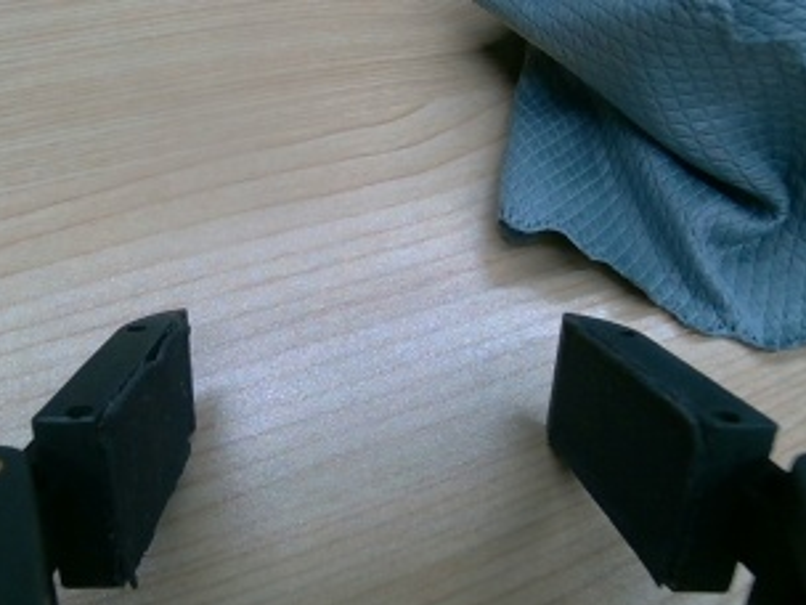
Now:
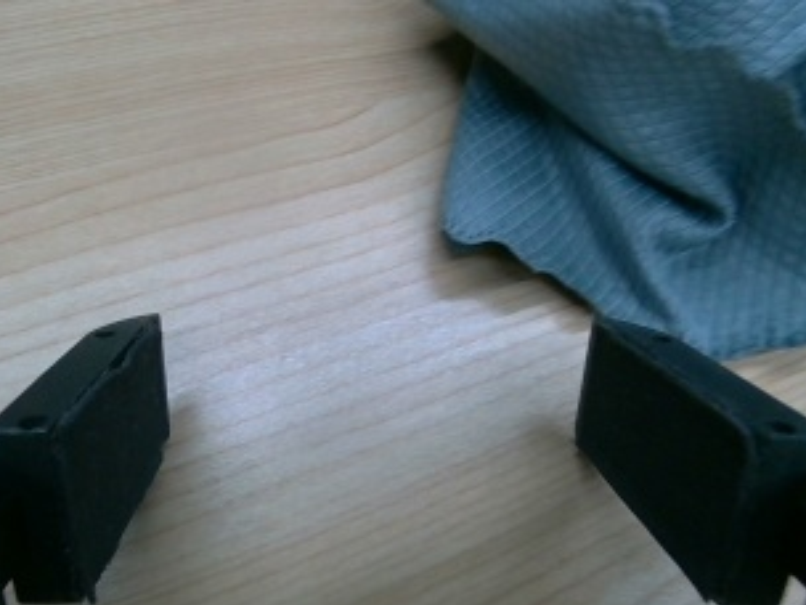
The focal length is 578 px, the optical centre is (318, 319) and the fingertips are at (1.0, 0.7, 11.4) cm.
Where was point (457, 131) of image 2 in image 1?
[511, 127]
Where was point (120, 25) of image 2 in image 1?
[184, 25]
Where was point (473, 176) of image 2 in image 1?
[529, 169]
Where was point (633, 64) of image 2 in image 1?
[693, 59]
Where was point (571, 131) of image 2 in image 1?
[625, 126]
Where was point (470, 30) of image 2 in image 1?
[526, 30]
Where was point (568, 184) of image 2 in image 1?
[621, 178]
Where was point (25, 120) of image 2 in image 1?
[91, 112]
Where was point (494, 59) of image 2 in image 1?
[549, 57]
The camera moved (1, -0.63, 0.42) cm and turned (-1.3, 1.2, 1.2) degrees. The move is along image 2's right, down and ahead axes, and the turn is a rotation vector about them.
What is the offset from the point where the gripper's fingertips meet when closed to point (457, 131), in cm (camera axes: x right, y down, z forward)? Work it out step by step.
In image 1: (511, 127)
Lens distortion: small
Corrected for the turn = (511, 127) rotated by (1.3, -1.2, -1.2) degrees = (495, 110)
Parallax in x = 495 - 457 = 38 px
Pixels from centre = 495 - 318 = 177 px
Depth = (focal length · move right - pixels from centre · move ahead) / parallax = (578 · 1 - 177 · 0.42) / 38 = (578 - 74.34) / 38 = 503.66 / 38 = 13.3 cm
Right of the camera = (x - centre x) · depth / focal length = (457 - 318) · 13.3 / 578 = 3.2 cm
Down from the camera = (y - centre y) · depth / focal length = (131 - 319) · 13.3 / 578 = -4.3 cm
Offset = (right, down, depth) - fingertips = (3.2, -4.3, 13.3) - (1.0, 0.7, 11.4) = (2.2, -5.0, 1.9) cm
Would closing now pinch that exact spot? no
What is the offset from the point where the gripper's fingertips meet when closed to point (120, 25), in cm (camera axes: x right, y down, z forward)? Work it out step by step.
In image 1: (184, 25)
Lens distortion: small
Corrected for the turn = (184, 25) rotated by (1.3, -1.2, -1.2) degrees = (163, 10)
Parallax in x = 163 - 120 = 43 px
Pixels from centre = 163 - 318 = -155 px
Depth = (focal length · move right - pixels from centre · move ahead) / parallax = (578 · 1 - (-155) · 0.42) / 43 = (578 - (-65.1)) / 43 = 643.1 / 43 = 15.0 cm
Right of the camera = (x - centre x) · depth / focal length = (120 - 318) · 15.0 / 578 = -5.1 cm
Down from the camera = (y - centre y) · depth / focal length = (25 - 319) · 15.0 / 578 = -7.6 cm
Offset = (right, down, depth) - fingertips = (-5.1, -7.6, 15.0) - (1.0, 0.7, 11.4) = (-6.1, -8.3, 3.6) cm
Would closing now pinch that exact spot? no
